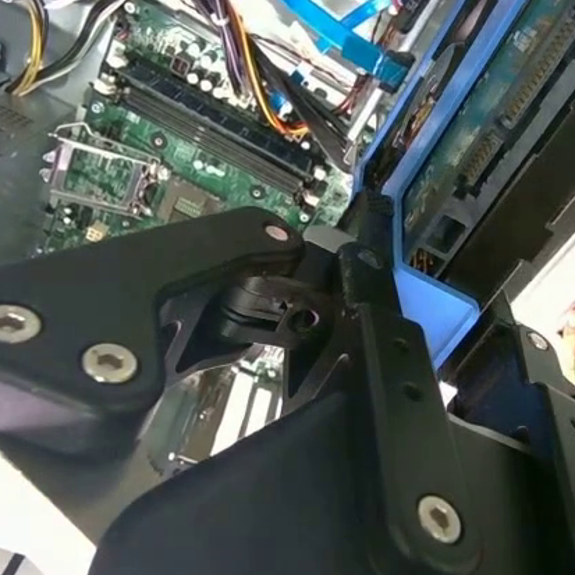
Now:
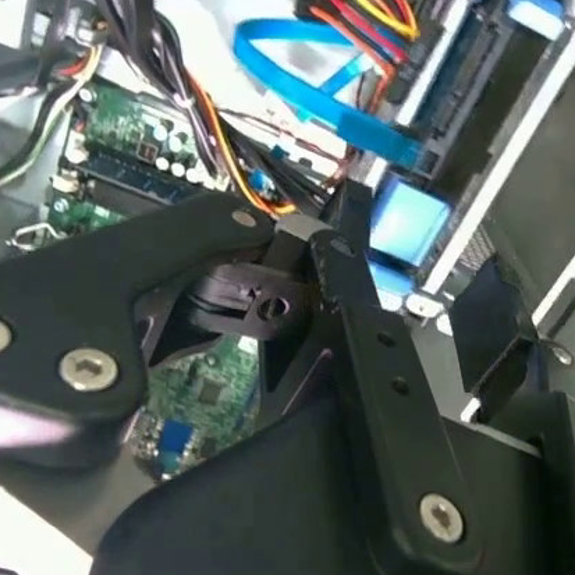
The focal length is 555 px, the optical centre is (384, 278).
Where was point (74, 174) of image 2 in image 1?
[112, 80]
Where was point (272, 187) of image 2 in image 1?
[289, 110]
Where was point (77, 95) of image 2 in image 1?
[122, 6]
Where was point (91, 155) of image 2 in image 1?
[129, 63]
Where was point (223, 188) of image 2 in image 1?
[244, 106]
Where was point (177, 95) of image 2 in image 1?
[214, 14]
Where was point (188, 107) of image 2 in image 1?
[223, 26]
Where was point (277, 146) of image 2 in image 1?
[297, 72]
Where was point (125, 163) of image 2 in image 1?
[159, 74]
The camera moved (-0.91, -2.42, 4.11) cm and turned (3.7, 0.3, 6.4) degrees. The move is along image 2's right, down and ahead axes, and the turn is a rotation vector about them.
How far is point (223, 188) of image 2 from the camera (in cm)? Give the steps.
Match in image 1: (244, 106)
Lens distortion: small
Without the rotation = (244, 106) rotated by (-3.7, -0.3, -6.4) degrees = (227, 161)
Shift in y = 161 - 188 = -27 px
Pixels from centre = 161 - 278 = -117 px
Depth = (focal length * move down - pixels from centre * move ahead) / shift = (555 * (-2.42) - (-117) * 4.11) / (-27) = (-1343.1 - (-480.87)) / (-27) = -862.23 / (-27) = 31.9 cm
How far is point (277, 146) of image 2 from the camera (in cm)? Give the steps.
Match in image 1: (297, 72)
Lens distortion: small
Without the rotation = (297, 72) rotated by (-3.7, -0.3, -6.4) degrees = (276, 122)
Shift in y = 122 - 146 = -24 px
Pixels from centre = 122 - 278 = -156 px
Depth = (focal length * move down - pixels from centre * move ahead) / shift = (555 * (-2.42) - (-156) * 4.11) / (-24) = (-1343.1 - (-641.16)) / (-24) = -701.94 / (-24) = 29.2 cm
